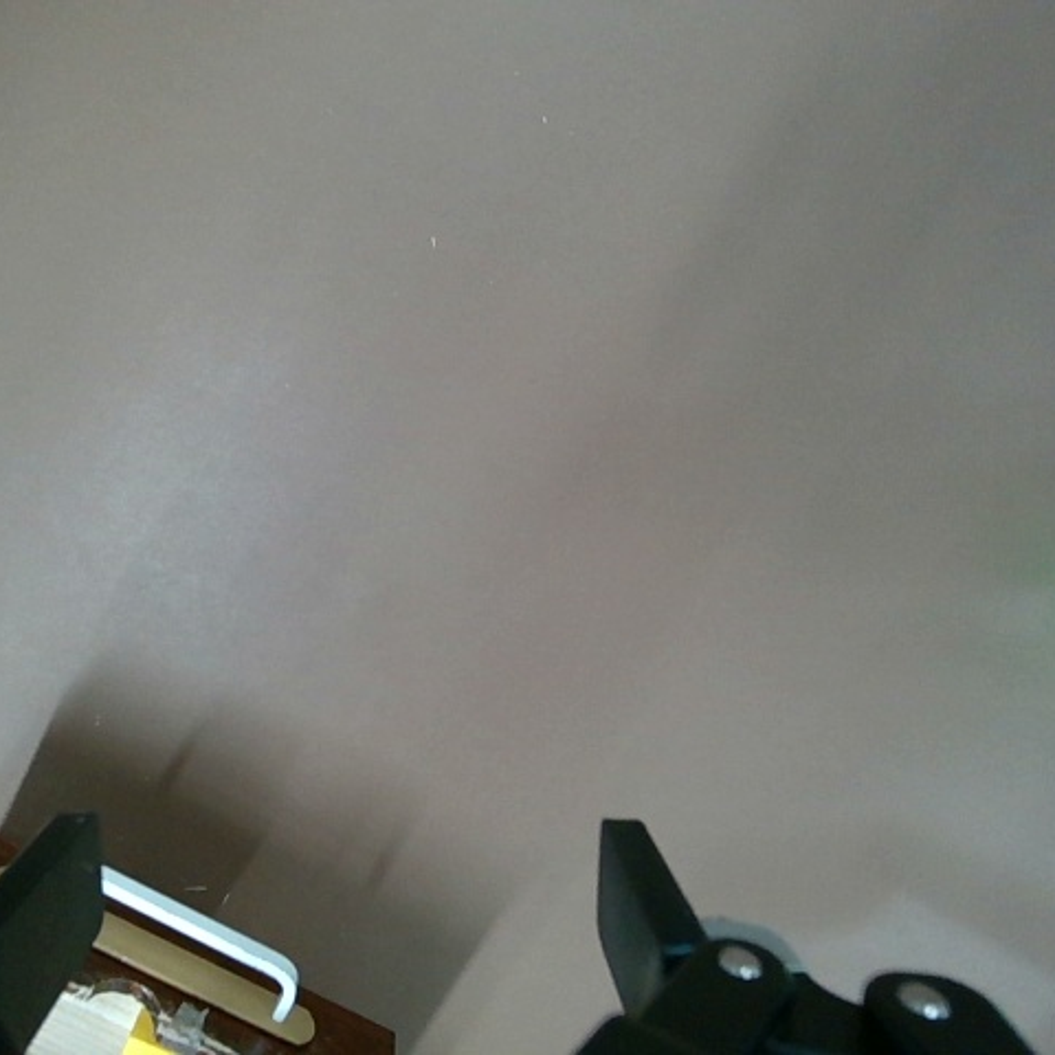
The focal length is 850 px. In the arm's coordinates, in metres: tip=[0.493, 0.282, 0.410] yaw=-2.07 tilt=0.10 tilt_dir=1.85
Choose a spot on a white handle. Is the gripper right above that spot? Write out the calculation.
White handle: pixel (220, 935)
Going straight down, the gripper lands at: (433, 506)
Error right in the image ≈ -0.119 m
Error up in the image ≈ -0.228 m
Image right, in the arm's axes = (cos(yaw), sin(yaw)) = (cos(-2.07), sin(-2.07)) = (-0.479, -0.878)
Image up, in the arm's axes = (-sin(yaw), cos(yaw)) = (0.878, -0.479)
Move = error right × image right + error up × image up = -0.119 × (-0.479, -0.878) + (-0.228) × (0.878, -0.479) = (-0.143, 0.214) m
Goal = tip + move = (0.493, 0.282) + (-0.143, 0.214) = (0.350, 0.496) m
Distance to move = √((-0.143)² + 0.214²) = 0.257 m
Lined up (within 0.02 m)? 0.257 ≥ 0.02, so no
